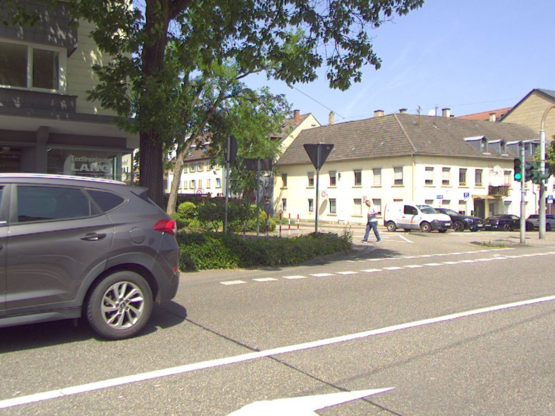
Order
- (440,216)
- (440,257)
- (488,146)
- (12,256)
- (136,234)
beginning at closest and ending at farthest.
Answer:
(12,256) → (136,234) → (440,257) → (440,216) → (488,146)

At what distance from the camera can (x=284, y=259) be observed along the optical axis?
11065 mm

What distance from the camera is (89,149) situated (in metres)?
18.8

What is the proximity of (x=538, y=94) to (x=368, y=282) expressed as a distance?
194ft

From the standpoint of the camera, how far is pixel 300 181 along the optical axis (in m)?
56.6

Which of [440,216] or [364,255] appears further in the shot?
[440,216]

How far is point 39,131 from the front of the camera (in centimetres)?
1384

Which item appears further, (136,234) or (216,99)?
(216,99)

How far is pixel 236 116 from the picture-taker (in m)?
29.0

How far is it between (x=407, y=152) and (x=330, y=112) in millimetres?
17892

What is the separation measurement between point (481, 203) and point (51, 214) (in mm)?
49197

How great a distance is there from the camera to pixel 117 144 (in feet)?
52.8

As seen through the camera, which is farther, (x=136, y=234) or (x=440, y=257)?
(x=440, y=257)

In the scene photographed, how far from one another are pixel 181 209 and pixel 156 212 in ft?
0.90

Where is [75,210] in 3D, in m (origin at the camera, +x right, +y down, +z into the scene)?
(-2.08, 0.03, 4.67)

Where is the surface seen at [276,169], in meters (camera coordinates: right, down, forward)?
(-0.25, -4.61, 60.17)

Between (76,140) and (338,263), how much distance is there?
32.8 ft

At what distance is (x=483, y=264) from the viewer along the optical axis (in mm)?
11030

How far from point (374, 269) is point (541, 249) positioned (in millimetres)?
7186

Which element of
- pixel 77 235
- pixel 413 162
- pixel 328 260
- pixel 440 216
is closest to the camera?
pixel 77 235

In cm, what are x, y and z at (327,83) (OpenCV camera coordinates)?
(129, -321, 1291)

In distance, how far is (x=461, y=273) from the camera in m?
9.58

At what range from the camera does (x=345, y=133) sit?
5351 cm
